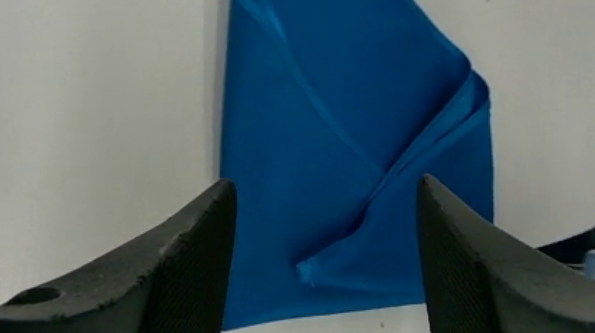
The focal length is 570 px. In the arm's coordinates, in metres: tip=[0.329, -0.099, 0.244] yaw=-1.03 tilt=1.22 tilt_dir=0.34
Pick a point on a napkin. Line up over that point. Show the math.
Napkin: at (349, 124)
Where the gripper would land: (138, 235)
Offset right in the picture ≈ 0.152 m
Offset up in the picture ≈ 0.090 m
Picture right, in the arm's axes = (cos(yaw), sin(yaw)) = (cos(-1.03), sin(-1.03)) = (0.515, -0.857)
Picture up, in the arm's axes = (-sin(yaw), cos(yaw)) = (0.857, 0.515)
Move = offset right * picture right + offset up * picture up = 0.152 * (0.515, -0.857) + 0.090 * (0.857, 0.515) = (0.155, -0.084) m
New position = tip + move = (0.329, -0.099) + (0.155, -0.084) = (0.484, -0.183) m
Distance to move = sqrt(0.155^2 + (-0.084)^2) = 0.176 m
Lined up before moving (within 0.02 m)? 0.176 >= 0.02, so no
